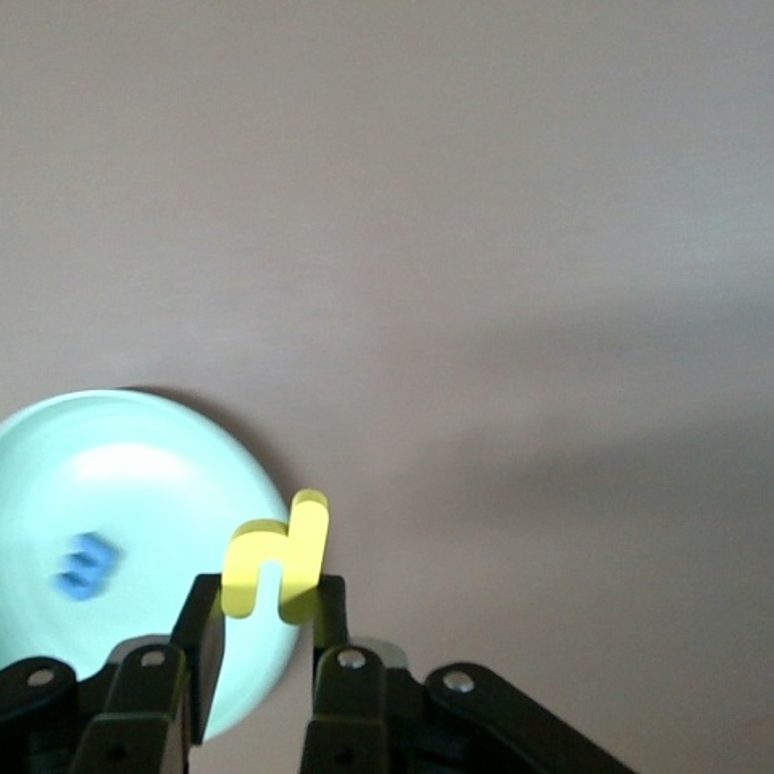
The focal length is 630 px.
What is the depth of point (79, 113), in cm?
34.2
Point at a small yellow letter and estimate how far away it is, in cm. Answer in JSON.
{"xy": [295, 544], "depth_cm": 14.5}
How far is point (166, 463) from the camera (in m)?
0.343
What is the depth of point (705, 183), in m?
0.295
